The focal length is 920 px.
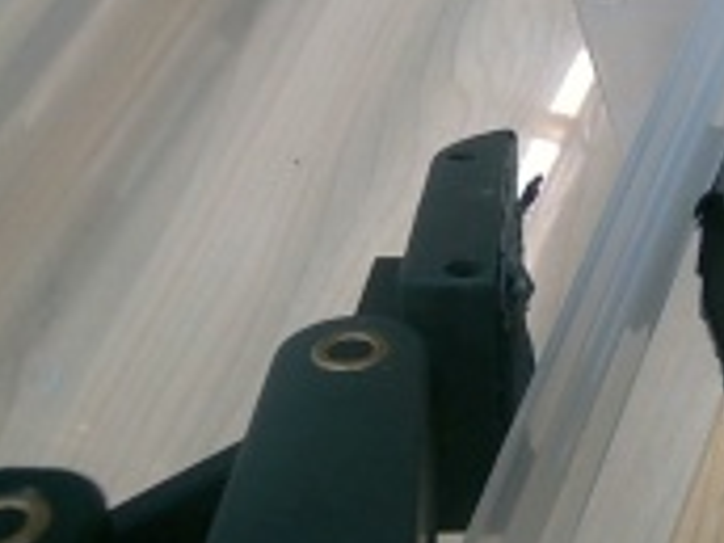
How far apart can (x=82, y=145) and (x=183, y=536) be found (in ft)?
0.677

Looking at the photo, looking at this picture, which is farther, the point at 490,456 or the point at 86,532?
the point at 490,456

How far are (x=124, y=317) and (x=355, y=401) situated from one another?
0.552ft

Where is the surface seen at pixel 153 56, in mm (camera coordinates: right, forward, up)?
(-56, 269, 60)

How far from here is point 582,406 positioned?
0.091 metres

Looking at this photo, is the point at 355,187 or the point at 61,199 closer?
the point at 355,187

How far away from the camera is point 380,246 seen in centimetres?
21.2

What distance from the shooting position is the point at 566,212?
0.196 metres

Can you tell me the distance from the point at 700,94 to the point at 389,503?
5.8cm

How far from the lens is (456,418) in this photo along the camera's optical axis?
86mm

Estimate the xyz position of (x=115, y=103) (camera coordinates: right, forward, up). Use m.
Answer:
(-0.065, 0.266, 0.046)

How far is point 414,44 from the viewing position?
23.5 cm

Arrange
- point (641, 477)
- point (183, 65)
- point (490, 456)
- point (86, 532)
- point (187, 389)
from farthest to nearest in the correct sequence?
point (183, 65), point (187, 389), point (641, 477), point (490, 456), point (86, 532)

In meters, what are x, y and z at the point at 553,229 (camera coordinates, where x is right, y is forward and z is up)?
(0.042, 0.196, 0.009)

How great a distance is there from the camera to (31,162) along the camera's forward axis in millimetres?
269

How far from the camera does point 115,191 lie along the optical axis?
0.252 meters

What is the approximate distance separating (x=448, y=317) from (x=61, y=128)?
0.696 feet

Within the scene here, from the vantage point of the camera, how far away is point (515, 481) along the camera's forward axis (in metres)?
0.087

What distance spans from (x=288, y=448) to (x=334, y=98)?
17.7cm

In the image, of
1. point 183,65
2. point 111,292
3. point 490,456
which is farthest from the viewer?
point 183,65

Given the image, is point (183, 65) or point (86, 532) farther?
point (183, 65)

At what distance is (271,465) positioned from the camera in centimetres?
6.7

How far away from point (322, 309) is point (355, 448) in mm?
143
